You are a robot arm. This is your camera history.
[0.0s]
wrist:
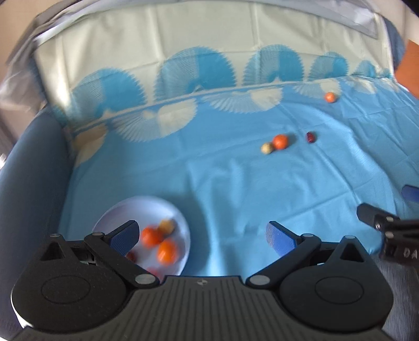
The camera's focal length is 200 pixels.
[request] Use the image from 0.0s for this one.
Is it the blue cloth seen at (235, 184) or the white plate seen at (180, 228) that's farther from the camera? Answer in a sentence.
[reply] Between the blue cloth seen at (235, 184) and the white plate seen at (180, 228), the object deeper in the scene is the blue cloth.
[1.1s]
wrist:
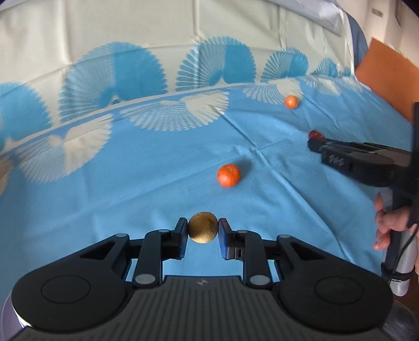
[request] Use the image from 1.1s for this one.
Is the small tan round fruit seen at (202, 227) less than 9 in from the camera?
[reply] Yes.
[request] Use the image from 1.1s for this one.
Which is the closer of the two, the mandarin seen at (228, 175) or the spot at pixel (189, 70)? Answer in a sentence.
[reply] Looking at the mandarin seen at (228, 175) and the spot at pixel (189, 70), what sits nearer the lens is the mandarin seen at (228, 175).
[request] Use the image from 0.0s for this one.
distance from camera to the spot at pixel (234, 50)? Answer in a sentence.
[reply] The distance between the lens and the spot at pixel (234, 50) is 20.6 in.
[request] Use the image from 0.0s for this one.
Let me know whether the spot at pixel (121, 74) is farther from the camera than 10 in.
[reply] Yes.
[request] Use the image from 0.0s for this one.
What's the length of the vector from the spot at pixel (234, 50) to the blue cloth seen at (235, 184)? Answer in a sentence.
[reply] The Euclidean distance from the spot at pixel (234, 50) to the blue cloth seen at (235, 184) measures 17.4 in.
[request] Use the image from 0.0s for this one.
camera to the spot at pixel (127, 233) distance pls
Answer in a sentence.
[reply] From the lens, the spot at pixel (127, 233) is about 4.6 in away.
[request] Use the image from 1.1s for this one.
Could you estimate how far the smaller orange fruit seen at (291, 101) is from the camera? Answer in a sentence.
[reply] Looking through the camera, the smaller orange fruit seen at (291, 101) is about 17.7 in away.
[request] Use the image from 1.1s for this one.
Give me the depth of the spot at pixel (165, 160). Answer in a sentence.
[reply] The spot at pixel (165, 160) sits 13.1 in from the camera.
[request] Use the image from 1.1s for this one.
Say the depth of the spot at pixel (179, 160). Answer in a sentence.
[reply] From the lens, the spot at pixel (179, 160) is about 13.1 in away.
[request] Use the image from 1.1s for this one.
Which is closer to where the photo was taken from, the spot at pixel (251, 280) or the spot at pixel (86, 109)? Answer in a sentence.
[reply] Looking at the spot at pixel (251, 280) and the spot at pixel (86, 109), the camera sits closer to the spot at pixel (251, 280).
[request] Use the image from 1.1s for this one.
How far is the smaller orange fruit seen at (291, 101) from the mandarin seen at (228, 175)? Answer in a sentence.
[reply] From the smaller orange fruit seen at (291, 101) to the mandarin seen at (228, 175) it is 12.5 in.
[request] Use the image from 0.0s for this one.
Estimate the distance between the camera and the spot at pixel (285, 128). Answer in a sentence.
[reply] The z-distance from the camera to the spot at pixel (285, 128) is 18.3 in.
